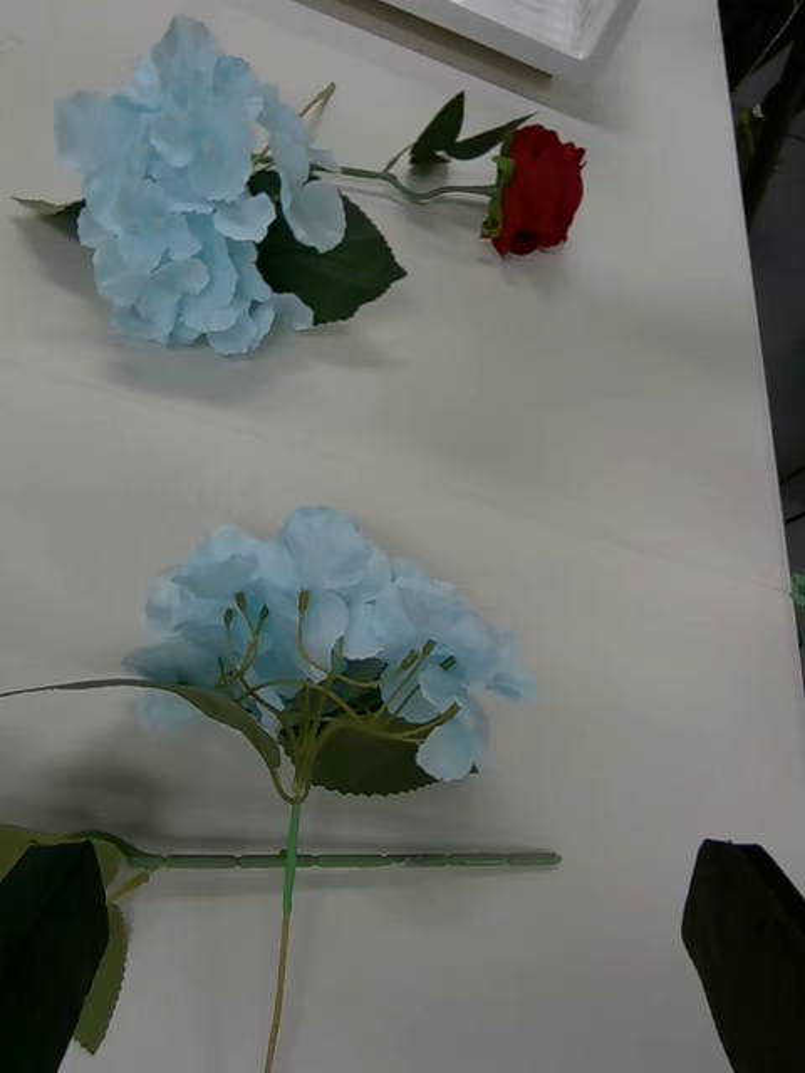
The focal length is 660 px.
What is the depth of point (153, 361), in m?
0.386
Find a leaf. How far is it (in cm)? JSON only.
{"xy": [445, 128], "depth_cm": 50.4}
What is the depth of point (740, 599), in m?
0.436
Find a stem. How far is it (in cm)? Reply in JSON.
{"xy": [294, 810], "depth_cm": 28.7}
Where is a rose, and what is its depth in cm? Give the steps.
Location: (537, 191)
Edges: (496, 184), (580, 202)
Size in pixels = sqrt((580 - 496)^2 + (202 - 184)^2) = 86 px
True size ≈ 6.6 cm
Depth = focal length * true size / size in pixels = 660 * 6.6 / 86 = 50.7 cm
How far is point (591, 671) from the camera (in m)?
0.384
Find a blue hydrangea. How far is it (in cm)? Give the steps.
Location: (171, 222)
Edges: (81, 239), (309, 144)
Size in pixels = sqrt((309 - 81)^2 + (239 - 144)^2) = 247 px
True size ≈ 13.1 cm
Depth = focal length * true size / size in pixels = 660 * 13.1 / 247 = 35.0 cm
